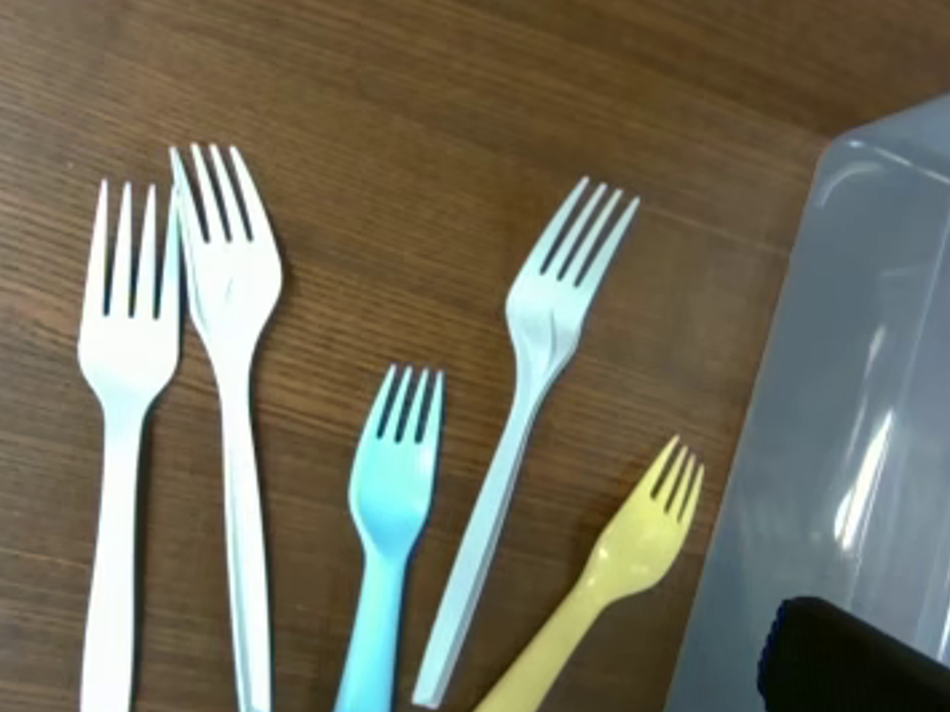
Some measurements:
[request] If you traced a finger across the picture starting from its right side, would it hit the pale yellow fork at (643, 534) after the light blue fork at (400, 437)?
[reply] no
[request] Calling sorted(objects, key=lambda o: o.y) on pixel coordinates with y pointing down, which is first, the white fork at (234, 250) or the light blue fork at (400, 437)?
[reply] the white fork
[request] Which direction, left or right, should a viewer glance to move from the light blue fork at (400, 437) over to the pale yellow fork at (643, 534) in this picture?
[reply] right
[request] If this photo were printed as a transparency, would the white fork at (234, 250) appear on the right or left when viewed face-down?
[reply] right
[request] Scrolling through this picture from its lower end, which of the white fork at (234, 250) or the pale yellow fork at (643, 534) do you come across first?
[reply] the pale yellow fork
